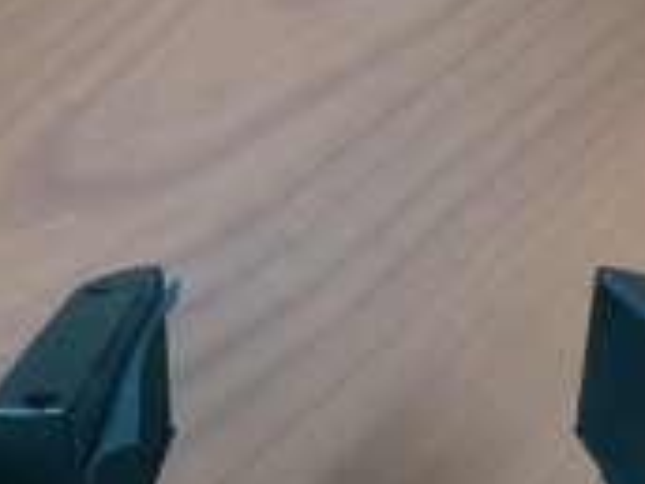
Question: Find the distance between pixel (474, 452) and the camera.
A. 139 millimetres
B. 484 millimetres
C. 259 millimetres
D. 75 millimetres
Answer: A.

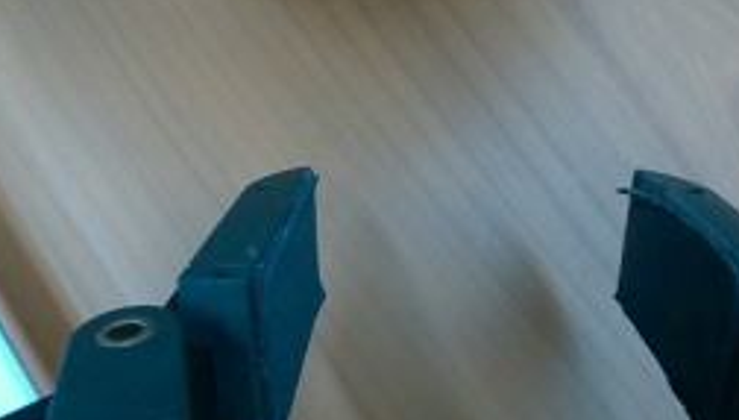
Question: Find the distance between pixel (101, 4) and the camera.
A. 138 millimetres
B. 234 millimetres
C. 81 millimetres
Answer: A.

